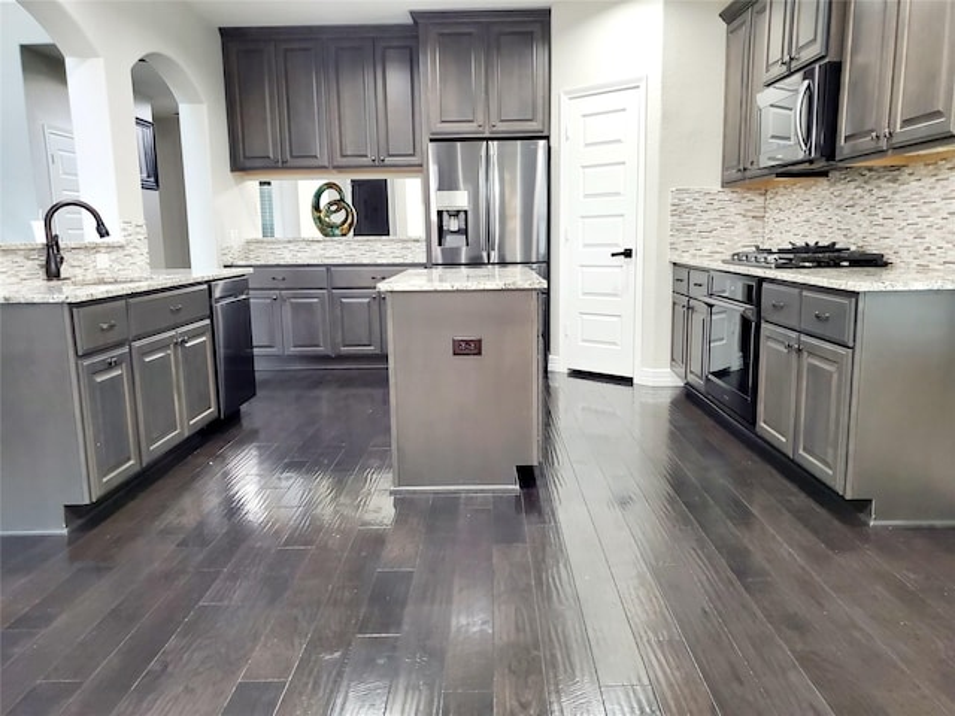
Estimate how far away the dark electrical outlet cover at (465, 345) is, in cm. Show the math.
Edges: (451, 346), (482, 346)
Real size ≈ 12.6 cm
Apparent size = 482 - 451 = 31 px
Focal length ≈ 670 px
Distance from the camera = focal length * real size / apparent size = 670 * 12.6 / 31 = 272.3 cm
